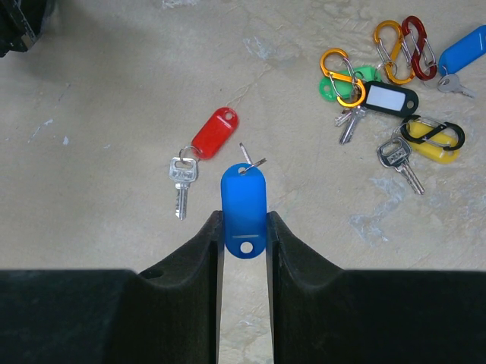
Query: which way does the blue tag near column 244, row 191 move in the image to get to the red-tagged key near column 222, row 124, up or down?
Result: up
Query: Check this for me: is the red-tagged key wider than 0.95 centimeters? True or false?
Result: true
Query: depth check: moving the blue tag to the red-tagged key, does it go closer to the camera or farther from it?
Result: farther
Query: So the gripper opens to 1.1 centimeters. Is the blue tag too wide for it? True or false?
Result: true
